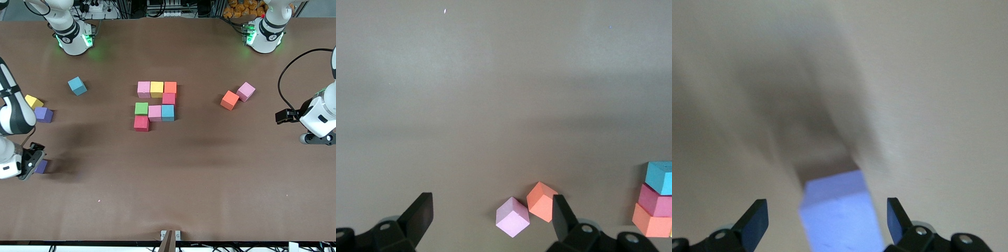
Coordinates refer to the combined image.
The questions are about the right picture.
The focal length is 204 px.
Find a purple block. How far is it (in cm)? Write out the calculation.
Location: (839, 216)
Opposite edges: (803, 226), (873, 209)
Apparent span = sqrt((873 - 803)^2 + (226 - 209)^2) = 72 px
True span ≈ 5.7 cm
Depth = focal length * true span / apparent span = 204 * 5.7 / 72 = 16.1 cm
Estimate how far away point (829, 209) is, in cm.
16.0
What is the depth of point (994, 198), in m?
0.230
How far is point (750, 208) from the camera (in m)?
0.131
